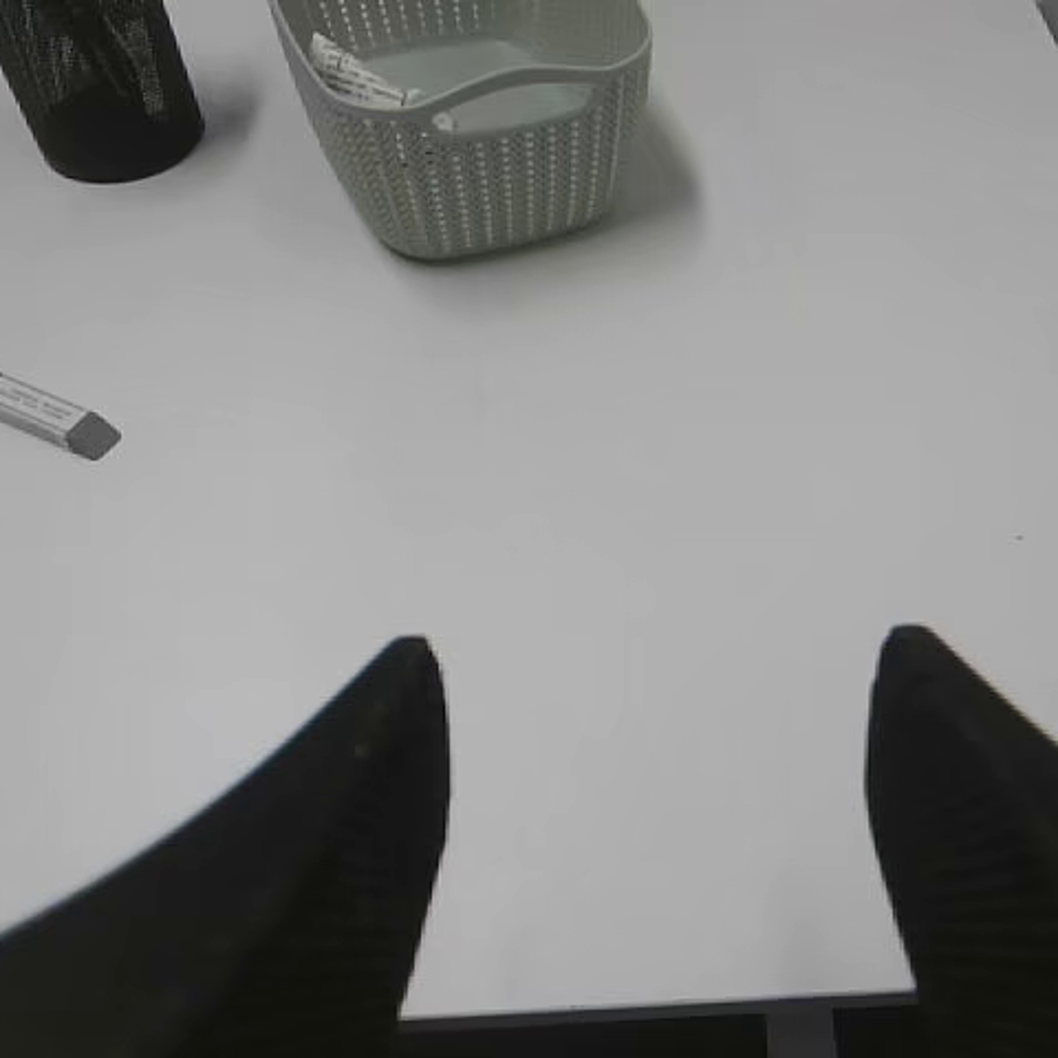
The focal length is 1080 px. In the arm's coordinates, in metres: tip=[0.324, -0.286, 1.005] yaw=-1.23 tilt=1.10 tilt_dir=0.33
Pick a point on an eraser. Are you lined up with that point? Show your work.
Eraser: at (14, 402)
Going straight down, the gripper lands: below the picture
Gap right in the picture ≈ -0.247 m
Gap up in the picture ≈ 0.243 m
Picture right, in the arm's axes = (cos(yaw), sin(yaw)) = (cos(-1.23), sin(-1.23)) = (0.334, -0.942)
Picture up, in the arm's axes = (-sin(yaw), cos(yaw)) = (0.942, 0.334)
Move = gap right × picture right + gap up × picture up = -0.247 × (0.334, -0.942) + 0.243 × (0.942, 0.334) = (0.146, 0.314) m
Goal = tip + move = (0.324, -0.286) + (0.146, 0.314) = (0.470, 0.028) m
Distance to move = √(0.146² + 0.314²) = 0.346 m
Lined up (within 0.02 m)? 0.346 ≥ 0.02, so no
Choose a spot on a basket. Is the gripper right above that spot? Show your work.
Basket: at (508, 153)
Going straight down, the gripper lands: below the picture
Gap right in the picture ≈ -0.057 m
Gap up in the picture ≈ 0.333 m
Picture right, in the arm's axes = (cos(yaw), sin(yaw)) = (cos(-1.23), sin(-1.23)) = (0.334, -0.942)
Picture up, in the arm's axes = (-sin(yaw), cos(yaw)) = (0.942, 0.334)
Move = gap right × picture right + gap up × picture up = -0.057 × (0.334, -0.942) + 0.333 × (0.942, 0.334) = (0.295, 0.165) m
Goal = tip + move = (0.324, -0.286) + (0.295, 0.165) = (0.619, -0.121) m
Distance to move = √(0.295² + 0.165²) = 0.338 m
Lined up (within 0.02 m)? 0.338 ≥ 0.02, so no
